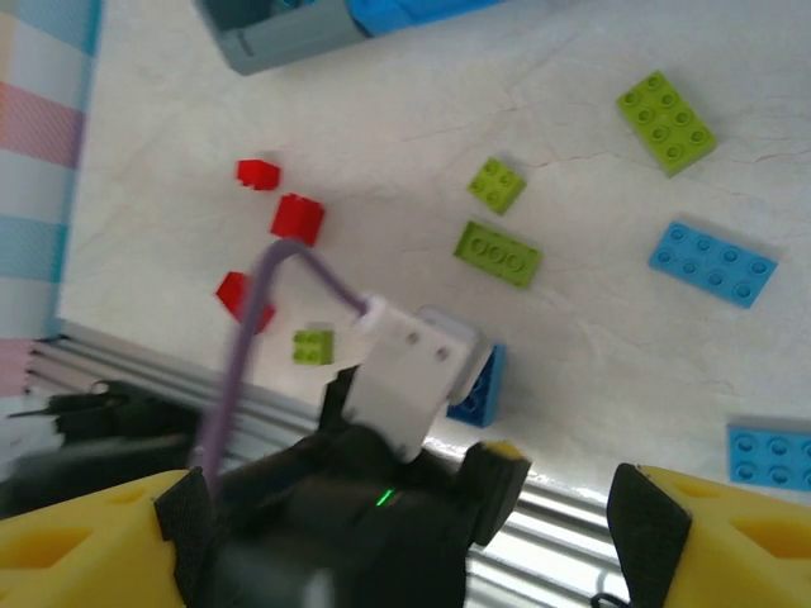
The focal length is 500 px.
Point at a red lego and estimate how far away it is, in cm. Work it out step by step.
Position in the image: (299, 215)
Endpoints: (277, 211), (319, 226)
Apparent span = √((319 - 277)² + (226 - 211)²) = 45 px
Real span ≈ 4.1 cm
Distance = focal length · real span / apparent span = 500 · 4.1 / 45 = 45.6 cm
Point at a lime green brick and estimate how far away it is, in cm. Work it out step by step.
Position in the image: (665, 123)
Endpoints: (637, 85), (695, 162)
Apparent span = √((695 - 637)² + (162 - 85)²) = 96 px
Real span ≈ 6.5 cm
Distance = focal length · real span / apparent span = 500 · 6.5 / 96 = 33.9 cm
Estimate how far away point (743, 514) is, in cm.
6.9
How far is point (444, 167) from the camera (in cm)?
42.0
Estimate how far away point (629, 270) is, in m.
0.35
